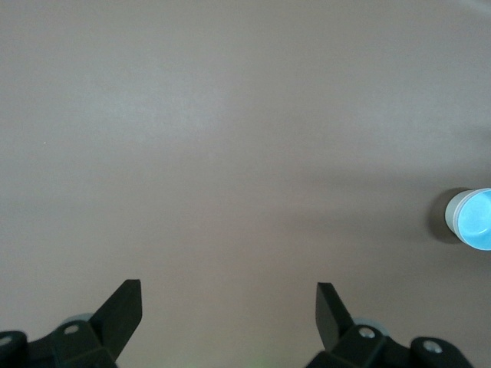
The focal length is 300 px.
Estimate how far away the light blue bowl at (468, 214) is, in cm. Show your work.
Actual size: about 10.6 cm
Edges: (468, 190), (468, 244)
Apparent size = 244 - 190 = 54 px
Depth = focal length * actual size / apparent size = 300 * 10.6 / 54 = 58.9 cm
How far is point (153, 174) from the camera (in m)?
0.619
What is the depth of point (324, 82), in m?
0.587
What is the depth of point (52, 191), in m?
0.628
